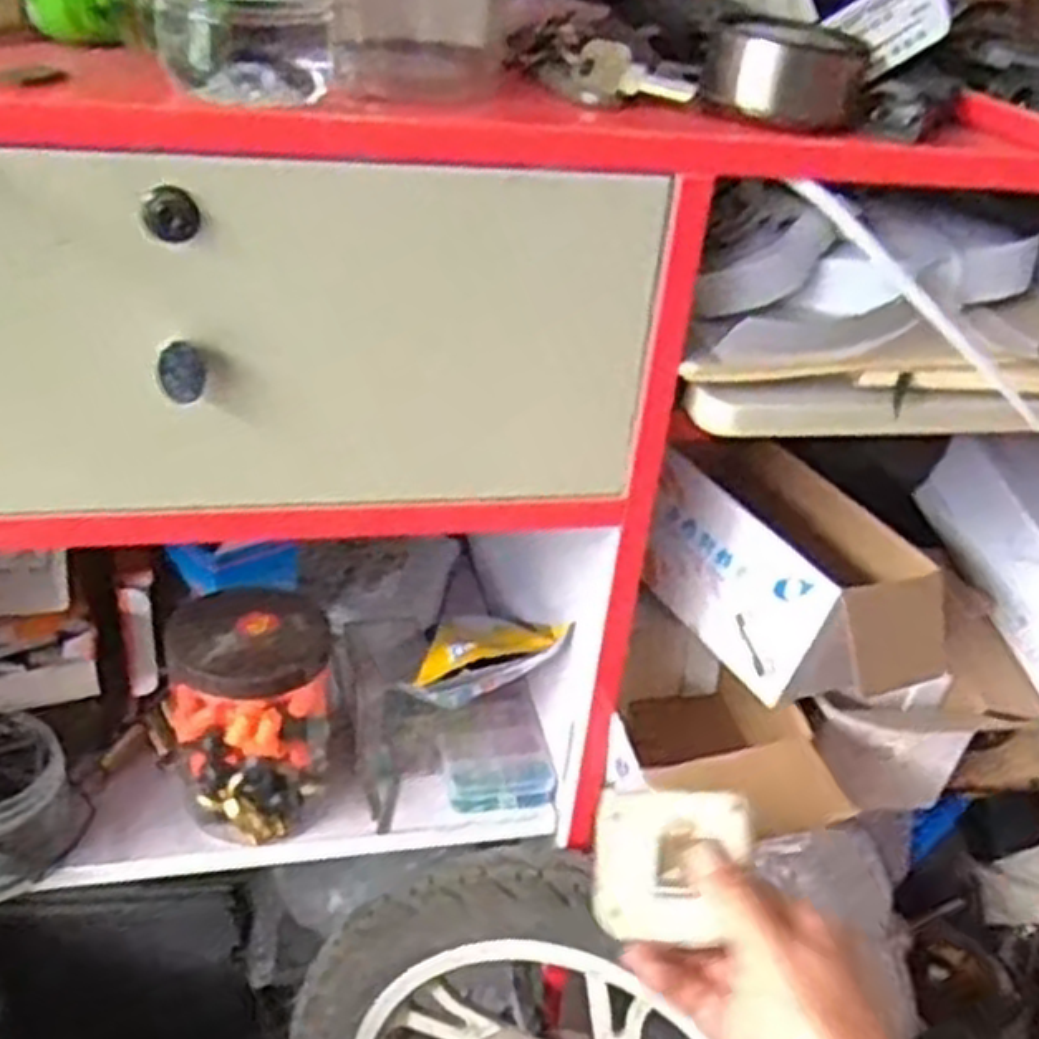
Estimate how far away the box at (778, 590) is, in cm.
67.0
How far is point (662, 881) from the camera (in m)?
0.492
